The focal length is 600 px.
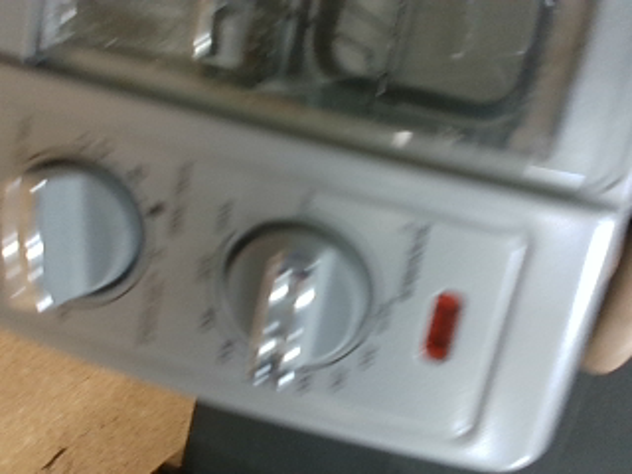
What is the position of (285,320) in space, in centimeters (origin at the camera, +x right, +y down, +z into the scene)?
(-0.9, 1.9, 13.5)

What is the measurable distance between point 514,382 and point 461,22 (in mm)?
91

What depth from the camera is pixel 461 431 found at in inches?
6.31

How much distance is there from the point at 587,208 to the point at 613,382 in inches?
14.35

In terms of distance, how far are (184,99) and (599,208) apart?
0.350 ft

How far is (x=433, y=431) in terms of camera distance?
0.160 m

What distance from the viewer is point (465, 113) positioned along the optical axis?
15.0cm

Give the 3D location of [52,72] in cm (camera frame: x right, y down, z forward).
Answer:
(-7.1, -4.2, 15.9)

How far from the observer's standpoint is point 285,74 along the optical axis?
153 mm

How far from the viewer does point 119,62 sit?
0.157m

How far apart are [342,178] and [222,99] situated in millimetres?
37

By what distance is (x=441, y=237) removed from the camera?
149mm

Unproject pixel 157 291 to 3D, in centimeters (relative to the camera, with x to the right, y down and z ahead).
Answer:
(-4.5, 1.5, 16.1)

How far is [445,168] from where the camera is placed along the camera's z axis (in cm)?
14.9

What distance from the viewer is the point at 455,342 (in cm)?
15.5

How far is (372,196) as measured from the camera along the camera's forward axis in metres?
0.149

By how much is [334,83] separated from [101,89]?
0.060 m

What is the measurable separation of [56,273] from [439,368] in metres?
0.099
